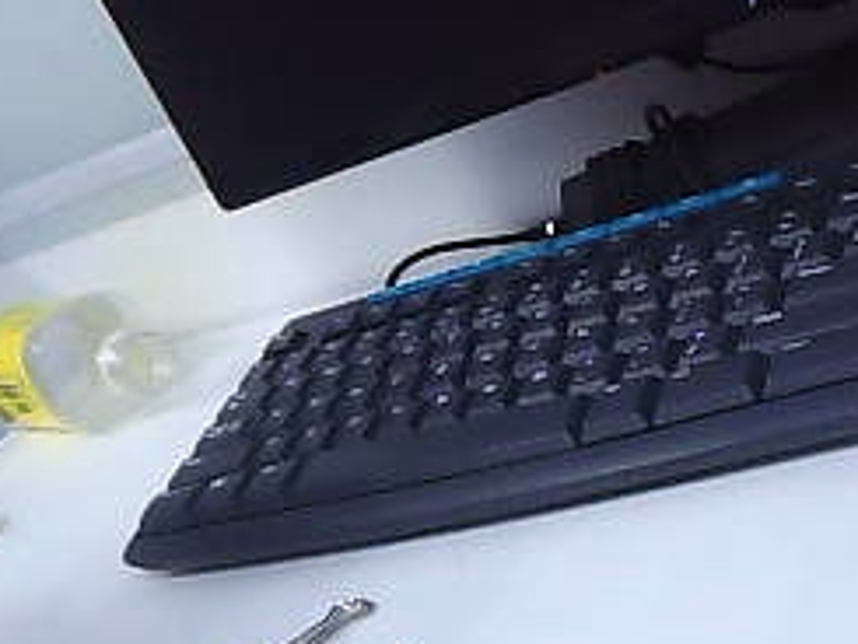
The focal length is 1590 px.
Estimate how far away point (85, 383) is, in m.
0.72
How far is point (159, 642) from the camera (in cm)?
51.7
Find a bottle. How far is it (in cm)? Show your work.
Location: (47, 362)
Edges: (64, 302), (64, 428)
Apparent size = 428 - 302 = 126 px
Actual size ≈ 5.8 cm
Distance = focal length · actual size / apparent size = 1590 · 5.8 / 126 = 73.2 cm
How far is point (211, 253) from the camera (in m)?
0.77
